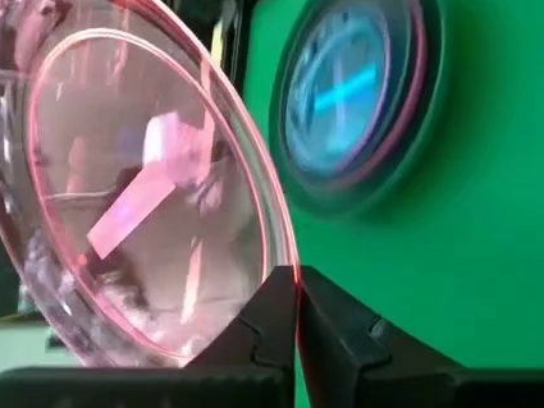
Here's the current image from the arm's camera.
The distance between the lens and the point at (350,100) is 395 millimetres.
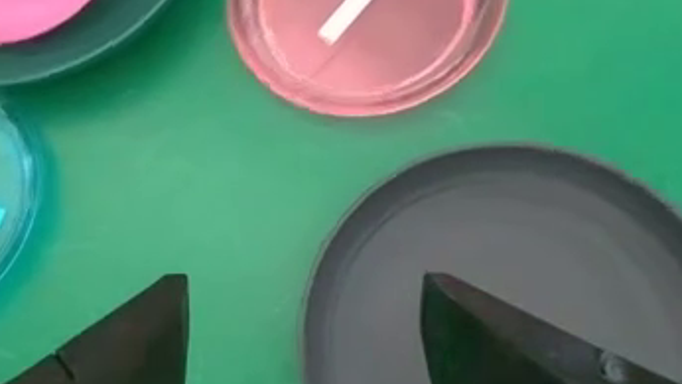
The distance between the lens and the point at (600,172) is 337 millimetres.
